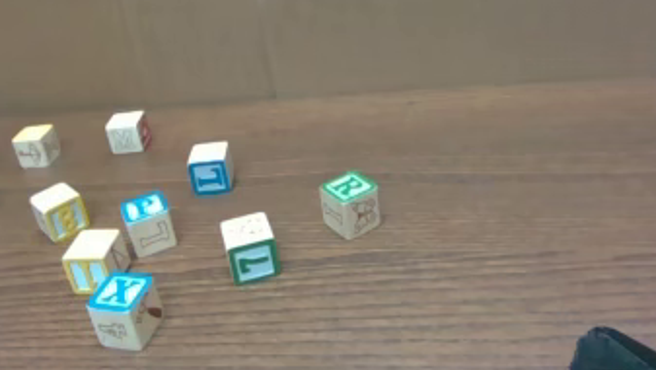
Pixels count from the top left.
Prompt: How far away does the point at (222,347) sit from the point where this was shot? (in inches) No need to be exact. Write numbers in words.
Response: Fourteen inches

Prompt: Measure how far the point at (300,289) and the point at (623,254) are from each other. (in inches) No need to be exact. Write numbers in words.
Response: Seven inches

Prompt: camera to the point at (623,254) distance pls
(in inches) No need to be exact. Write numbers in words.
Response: Fifteen inches

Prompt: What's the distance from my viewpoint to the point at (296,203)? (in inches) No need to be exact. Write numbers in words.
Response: Nineteen inches

